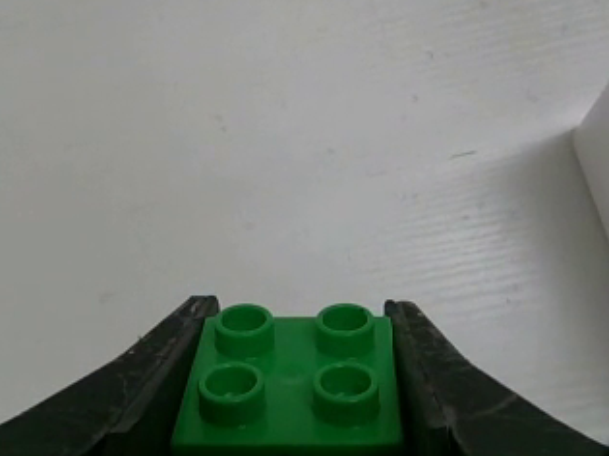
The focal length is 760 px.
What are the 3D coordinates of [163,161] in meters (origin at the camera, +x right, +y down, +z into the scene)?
(-0.056, -0.027, 0.306)

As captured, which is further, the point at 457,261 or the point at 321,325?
the point at 457,261

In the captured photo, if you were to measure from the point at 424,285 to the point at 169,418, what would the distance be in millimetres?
195

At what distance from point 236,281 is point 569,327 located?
0.127 metres

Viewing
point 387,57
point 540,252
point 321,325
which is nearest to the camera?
point 321,325

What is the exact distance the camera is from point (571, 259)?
284mm

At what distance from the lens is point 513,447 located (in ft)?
0.246

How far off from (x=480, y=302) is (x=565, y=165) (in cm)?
6.4

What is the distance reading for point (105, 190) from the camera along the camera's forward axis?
30.6cm

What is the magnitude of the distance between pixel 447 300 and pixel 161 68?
0.149 m

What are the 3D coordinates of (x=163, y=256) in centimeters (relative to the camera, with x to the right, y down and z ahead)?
(-5.5, 1.1, 29.8)

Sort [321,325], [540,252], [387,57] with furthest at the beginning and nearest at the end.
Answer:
[387,57] → [540,252] → [321,325]

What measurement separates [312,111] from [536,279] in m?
0.110

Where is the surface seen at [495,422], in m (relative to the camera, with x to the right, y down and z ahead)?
(0.021, 0.022, 0.084)

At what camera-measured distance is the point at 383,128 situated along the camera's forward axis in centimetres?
30.1

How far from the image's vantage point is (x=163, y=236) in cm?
30.0

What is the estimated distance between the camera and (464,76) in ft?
0.991

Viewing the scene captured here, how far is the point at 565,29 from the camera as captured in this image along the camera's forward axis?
11.91 inches

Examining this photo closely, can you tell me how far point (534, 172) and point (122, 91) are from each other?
6.66 inches

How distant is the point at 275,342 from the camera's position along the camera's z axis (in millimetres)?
121

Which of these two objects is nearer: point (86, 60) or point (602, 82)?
point (602, 82)

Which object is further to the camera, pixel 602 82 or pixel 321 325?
pixel 602 82

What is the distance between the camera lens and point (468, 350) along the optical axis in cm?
28.1
